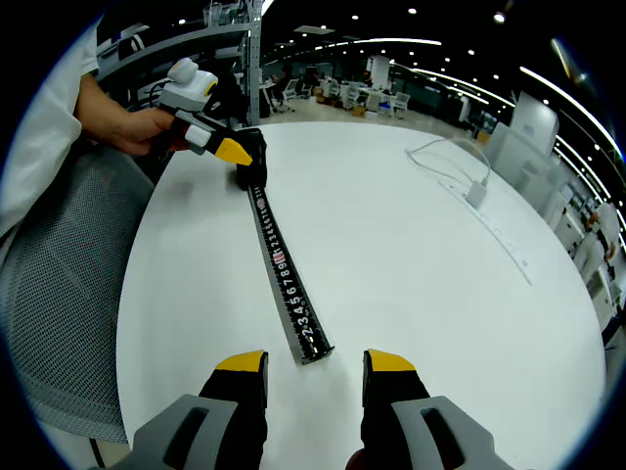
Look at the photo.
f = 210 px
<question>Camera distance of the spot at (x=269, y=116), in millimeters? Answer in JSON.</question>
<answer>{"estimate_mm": 2853}</answer>
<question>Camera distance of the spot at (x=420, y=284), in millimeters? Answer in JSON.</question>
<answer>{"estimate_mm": 205}</answer>
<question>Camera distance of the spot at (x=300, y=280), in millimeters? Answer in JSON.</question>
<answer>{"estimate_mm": 181}</answer>
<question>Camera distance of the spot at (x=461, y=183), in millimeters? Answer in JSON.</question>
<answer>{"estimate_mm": 406}</answer>
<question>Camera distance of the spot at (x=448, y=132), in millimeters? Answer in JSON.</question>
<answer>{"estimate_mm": 3363}</answer>
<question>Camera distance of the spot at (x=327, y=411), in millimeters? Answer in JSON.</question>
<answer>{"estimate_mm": 122}</answer>
